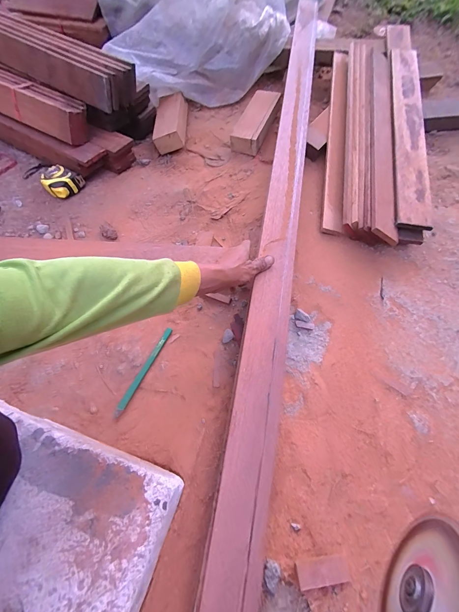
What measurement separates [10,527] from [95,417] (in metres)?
0.163

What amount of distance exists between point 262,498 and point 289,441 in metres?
0.099

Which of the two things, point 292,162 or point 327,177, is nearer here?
point 292,162

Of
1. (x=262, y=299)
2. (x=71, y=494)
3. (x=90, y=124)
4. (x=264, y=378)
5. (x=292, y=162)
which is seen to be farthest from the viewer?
(x=90, y=124)

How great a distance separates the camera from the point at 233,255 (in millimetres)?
453

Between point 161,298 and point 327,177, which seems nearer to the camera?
point 161,298

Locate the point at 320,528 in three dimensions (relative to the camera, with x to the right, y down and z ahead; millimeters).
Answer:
(121, 296, 386)

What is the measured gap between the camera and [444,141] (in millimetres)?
793

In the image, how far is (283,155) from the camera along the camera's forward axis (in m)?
0.621

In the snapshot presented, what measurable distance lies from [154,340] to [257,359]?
201 mm

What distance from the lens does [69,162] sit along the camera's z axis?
65.2cm

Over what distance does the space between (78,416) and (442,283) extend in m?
0.695

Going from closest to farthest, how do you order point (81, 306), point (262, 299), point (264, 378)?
point (81, 306)
point (264, 378)
point (262, 299)

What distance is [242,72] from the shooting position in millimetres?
821

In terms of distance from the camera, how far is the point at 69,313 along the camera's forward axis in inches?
10.03

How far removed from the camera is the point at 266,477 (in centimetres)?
37.2

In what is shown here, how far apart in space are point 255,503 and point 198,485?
0.321 feet

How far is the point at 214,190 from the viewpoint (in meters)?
0.693

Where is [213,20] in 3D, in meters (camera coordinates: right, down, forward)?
(-0.042, -0.748, 0.761)

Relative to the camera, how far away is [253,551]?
13.44 inches

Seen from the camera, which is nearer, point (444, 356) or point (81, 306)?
point (81, 306)

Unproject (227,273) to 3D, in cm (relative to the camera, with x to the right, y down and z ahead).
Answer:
(-0.3, -4.7, 42.7)

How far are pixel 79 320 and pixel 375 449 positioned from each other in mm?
435
